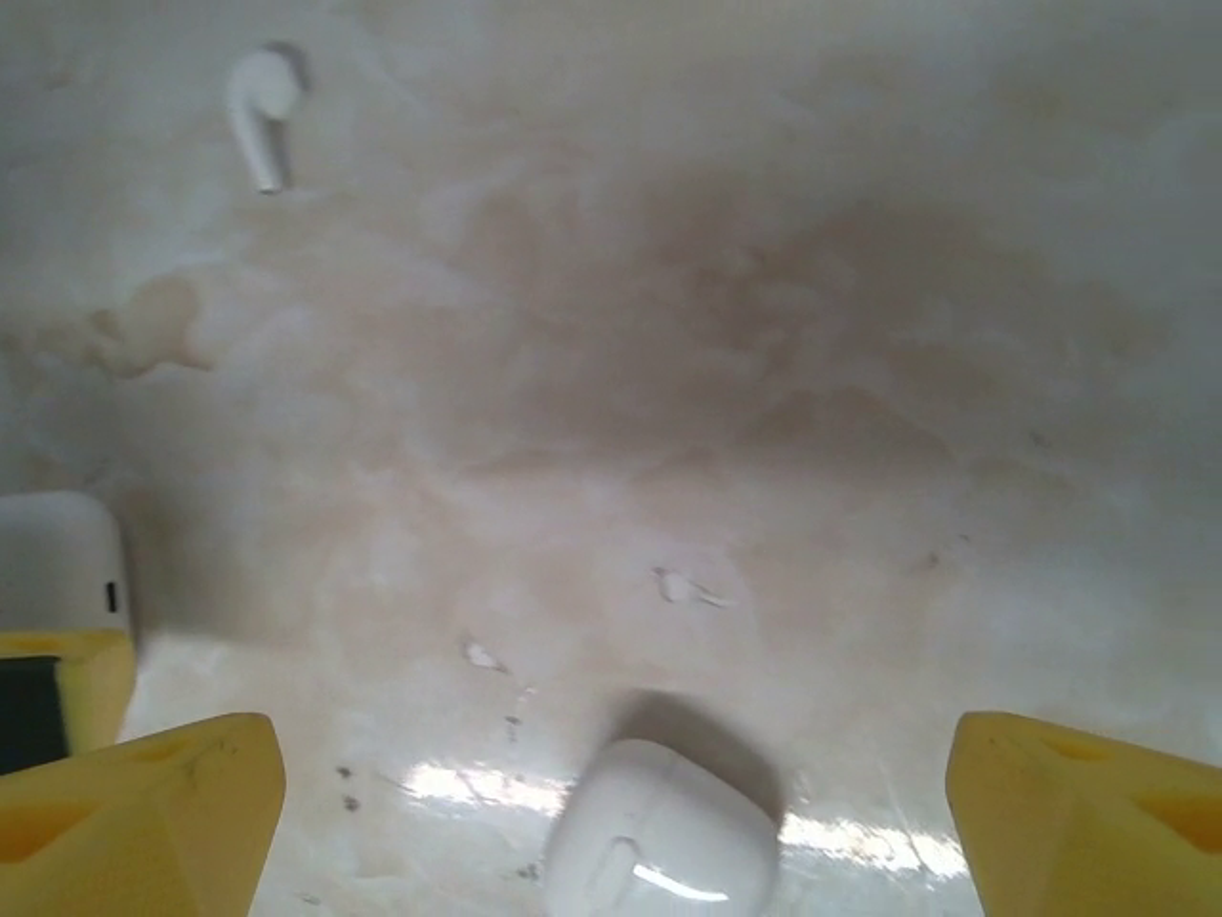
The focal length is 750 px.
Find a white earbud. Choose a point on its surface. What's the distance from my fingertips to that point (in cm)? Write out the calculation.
Where the fingertips would meet: pixel (616, 750), depth ≈ 9.3 cm
White earbud: pixel (264, 86), depth ≈ 18.6 cm
Ahead = object depth − fingertip depth = 18.6 − 9.3 = 9.3 cm
Right of the fingertips ≈ -8.7 cm
Down from the fingertips ≈ -13.0 cm
Distance = √(ahead² + right² + down²) = √(9.3² + (-8.7)² + (-13.0)²) = 18.2 cm
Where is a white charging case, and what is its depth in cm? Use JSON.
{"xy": [62, 545], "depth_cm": 20.1}
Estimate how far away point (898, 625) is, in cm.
15.3
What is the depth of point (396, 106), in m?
0.181
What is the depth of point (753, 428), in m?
0.160
